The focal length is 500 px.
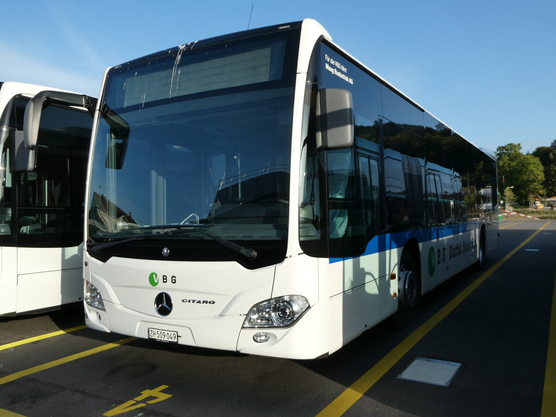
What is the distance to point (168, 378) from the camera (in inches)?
184

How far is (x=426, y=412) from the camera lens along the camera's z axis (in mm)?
3861

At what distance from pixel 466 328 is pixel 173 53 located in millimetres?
4905

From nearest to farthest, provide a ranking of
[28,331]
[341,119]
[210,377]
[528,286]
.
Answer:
[341,119] → [210,377] → [28,331] → [528,286]

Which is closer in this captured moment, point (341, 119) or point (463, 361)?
point (341, 119)

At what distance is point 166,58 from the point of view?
4809 mm

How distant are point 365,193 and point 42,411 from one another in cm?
349

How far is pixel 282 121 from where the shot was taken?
13.3 ft

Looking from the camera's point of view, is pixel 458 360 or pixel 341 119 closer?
pixel 341 119

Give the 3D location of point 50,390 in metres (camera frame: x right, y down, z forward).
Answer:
(-2.01, 1.61, 4.38)

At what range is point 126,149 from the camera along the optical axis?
482 centimetres

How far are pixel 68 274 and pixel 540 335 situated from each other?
608 centimetres

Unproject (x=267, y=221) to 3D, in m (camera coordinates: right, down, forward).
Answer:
(-0.08, 0.10, 3.98)

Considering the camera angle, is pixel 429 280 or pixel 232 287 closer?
pixel 232 287

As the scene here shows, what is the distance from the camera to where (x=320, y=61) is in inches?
169

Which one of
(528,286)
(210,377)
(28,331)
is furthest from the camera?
(528,286)

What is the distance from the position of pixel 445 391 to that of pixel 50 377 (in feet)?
11.9

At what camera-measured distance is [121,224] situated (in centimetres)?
470

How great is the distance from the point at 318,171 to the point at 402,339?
2890 mm

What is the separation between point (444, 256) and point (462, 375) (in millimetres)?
3880

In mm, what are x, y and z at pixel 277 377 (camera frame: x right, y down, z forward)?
(-7, 1589, 4668)

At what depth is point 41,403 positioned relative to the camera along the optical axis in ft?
13.4

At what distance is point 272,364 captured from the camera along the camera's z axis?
505cm
